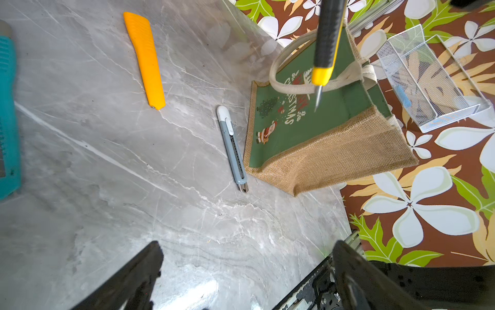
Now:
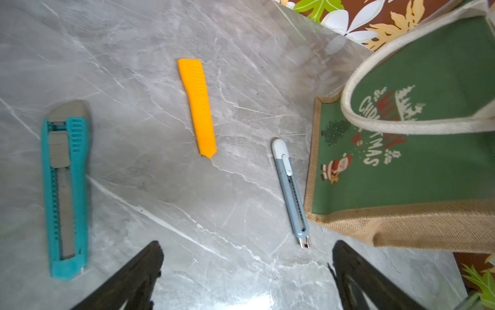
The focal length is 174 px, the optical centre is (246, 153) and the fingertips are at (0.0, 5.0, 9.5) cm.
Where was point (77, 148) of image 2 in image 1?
[3, 68]
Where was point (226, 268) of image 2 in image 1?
[176, 204]
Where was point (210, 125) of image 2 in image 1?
[159, 81]
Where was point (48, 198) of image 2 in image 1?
out of view
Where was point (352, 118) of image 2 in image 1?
[276, 85]
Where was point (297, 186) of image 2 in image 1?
[238, 145]
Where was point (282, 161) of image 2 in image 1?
[225, 122]
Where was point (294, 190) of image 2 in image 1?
[235, 147]
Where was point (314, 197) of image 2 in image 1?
[250, 155]
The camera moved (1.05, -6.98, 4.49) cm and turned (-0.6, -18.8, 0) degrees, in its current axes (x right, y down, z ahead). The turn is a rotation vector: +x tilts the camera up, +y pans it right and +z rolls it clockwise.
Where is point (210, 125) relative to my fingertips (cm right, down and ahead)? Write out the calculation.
Same point in image 1: (159, 81)
Lens distortion: small, but non-square pixels can throw off triangulation
Depth by eye ≈ 24.7 cm
Right of the camera ≈ -5.0 cm
Down from the camera ≈ -3.7 cm
Offset = (right, down, depth) − fingertips = (-5.0, -3.7, 24.7) − (0.0, 5.0, 9.5) = (-5.0, -8.7, 15.2) cm
Would closing now pinch that exact spot? no
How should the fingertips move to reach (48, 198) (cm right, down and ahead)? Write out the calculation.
Same point in image 1: out of view, so can't triangulate
Depth by eye ≈ 15.8 cm
Right of the camera ≈ -18.0 cm
Down from the camera ≈ 3.9 cm
Offset = (right, down, depth) − fingertips = (-18.0, 3.9, 15.8) − (0.0, 5.0, 9.5) = (-18.0, -1.1, 6.3) cm
Would closing now pinch that exact spot? no
